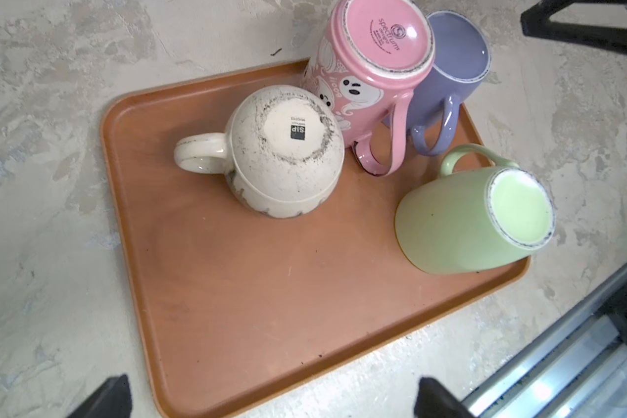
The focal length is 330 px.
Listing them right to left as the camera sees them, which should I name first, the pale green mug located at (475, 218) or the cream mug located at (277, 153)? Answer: the pale green mug
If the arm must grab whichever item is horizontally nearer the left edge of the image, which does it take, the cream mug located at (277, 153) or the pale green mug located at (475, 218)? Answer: the cream mug
